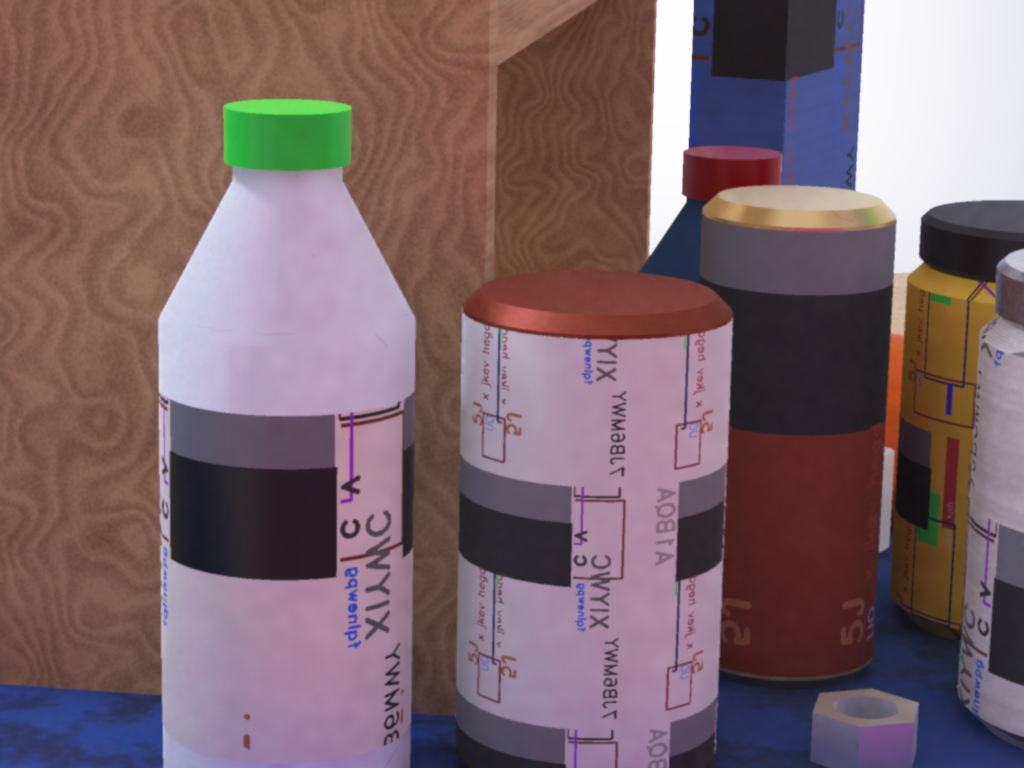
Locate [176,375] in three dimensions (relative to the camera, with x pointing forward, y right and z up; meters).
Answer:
(0.596, -0.078, 0.002)

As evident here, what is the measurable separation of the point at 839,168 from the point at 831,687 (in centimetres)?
31.7

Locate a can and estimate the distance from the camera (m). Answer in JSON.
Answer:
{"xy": [591, 520], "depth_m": 0.602}

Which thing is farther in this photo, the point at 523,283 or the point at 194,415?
the point at 523,283

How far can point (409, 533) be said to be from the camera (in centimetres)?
61.7

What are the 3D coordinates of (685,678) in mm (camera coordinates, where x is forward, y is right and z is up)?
(620, 42, -72)

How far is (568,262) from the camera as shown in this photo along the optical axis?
1.122 m

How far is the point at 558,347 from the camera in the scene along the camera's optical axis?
594 mm

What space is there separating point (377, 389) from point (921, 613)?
0.229 meters

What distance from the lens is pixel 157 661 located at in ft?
2.265

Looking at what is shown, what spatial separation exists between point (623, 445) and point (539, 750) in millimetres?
79

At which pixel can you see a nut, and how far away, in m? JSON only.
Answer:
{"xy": [864, 730], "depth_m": 0.641}

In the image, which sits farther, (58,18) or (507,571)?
(58,18)

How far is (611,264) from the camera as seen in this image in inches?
44.07

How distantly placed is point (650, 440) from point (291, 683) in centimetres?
10.2

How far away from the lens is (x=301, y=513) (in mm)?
591

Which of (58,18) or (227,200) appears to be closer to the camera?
(227,200)

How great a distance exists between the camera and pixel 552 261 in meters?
1.123

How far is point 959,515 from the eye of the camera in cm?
73.6
